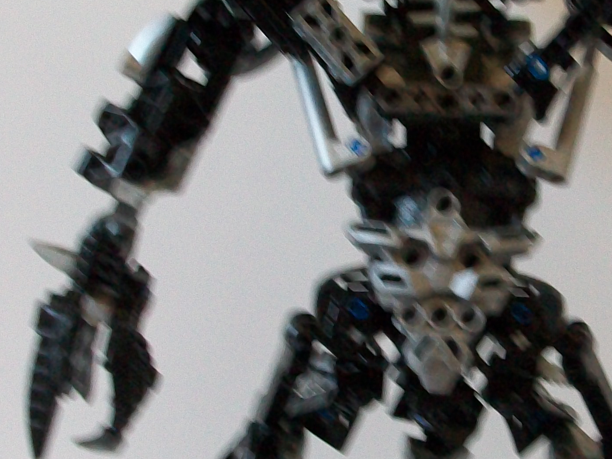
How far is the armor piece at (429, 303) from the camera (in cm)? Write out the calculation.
Endpoints: (366, 219), (446, 393)
Physical span ~ 5.2 cm
Apparent span = sqrt((446 - 366)**2 + (393 - 219)**2) = 192 px
Focal length ~ 1500 px
Distance = focal length * physical span / apparent span = 1500 * 5.2 / 192 = 40.6 cm
